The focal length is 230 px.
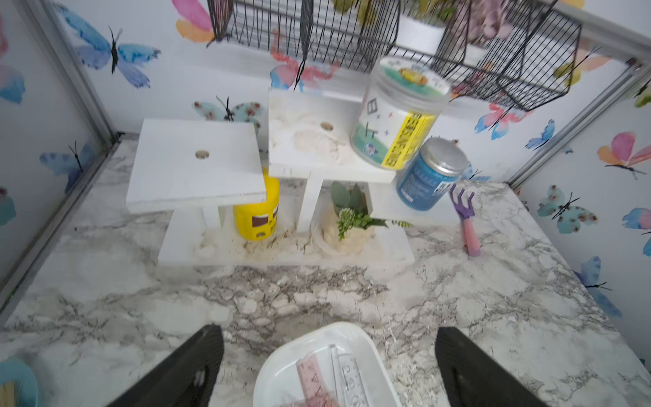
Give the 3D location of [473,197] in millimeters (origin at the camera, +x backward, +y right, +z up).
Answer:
(-690, 439, 29)

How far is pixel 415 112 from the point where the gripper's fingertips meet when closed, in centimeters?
18.9

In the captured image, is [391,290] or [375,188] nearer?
[375,188]

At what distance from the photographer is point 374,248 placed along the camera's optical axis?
1.539ft

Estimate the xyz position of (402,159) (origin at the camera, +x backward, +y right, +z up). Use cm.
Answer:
(-25.3, 8.3, 4.9)

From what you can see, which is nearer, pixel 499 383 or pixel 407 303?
pixel 499 383

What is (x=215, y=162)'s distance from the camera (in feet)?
1.009

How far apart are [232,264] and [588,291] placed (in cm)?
88.7

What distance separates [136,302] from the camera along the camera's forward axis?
333mm

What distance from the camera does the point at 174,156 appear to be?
29.6 cm

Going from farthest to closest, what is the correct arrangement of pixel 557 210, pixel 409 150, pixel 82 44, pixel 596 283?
1. pixel 557 210
2. pixel 596 283
3. pixel 82 44
4. pixel 409 150

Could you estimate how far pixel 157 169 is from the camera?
0.279 meters

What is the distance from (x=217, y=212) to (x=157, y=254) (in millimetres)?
118

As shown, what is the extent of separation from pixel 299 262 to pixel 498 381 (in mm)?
367

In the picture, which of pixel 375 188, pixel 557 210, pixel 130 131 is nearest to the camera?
pixel 375 188

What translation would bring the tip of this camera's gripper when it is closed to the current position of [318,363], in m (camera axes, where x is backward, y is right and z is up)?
(-0.243, -0.014, -0.166)

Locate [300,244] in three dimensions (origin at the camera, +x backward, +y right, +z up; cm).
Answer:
(-43.4, -5.3, -6.5)

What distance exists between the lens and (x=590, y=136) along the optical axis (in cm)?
61.9

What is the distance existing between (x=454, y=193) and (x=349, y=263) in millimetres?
427

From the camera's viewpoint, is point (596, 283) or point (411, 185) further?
point (596, 283)

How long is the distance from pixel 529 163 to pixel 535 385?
24.39 inches

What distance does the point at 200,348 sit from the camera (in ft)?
0.265

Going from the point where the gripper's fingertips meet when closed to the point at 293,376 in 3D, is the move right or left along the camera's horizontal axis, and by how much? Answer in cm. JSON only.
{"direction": "left", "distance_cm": 5.0}

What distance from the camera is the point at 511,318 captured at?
46.7 centimetres

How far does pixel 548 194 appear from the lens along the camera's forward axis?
27.64 inches

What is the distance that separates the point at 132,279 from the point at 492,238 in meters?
0.772

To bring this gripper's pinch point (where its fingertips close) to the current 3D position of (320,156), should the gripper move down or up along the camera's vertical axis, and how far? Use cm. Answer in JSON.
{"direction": "up", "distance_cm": 10.3}
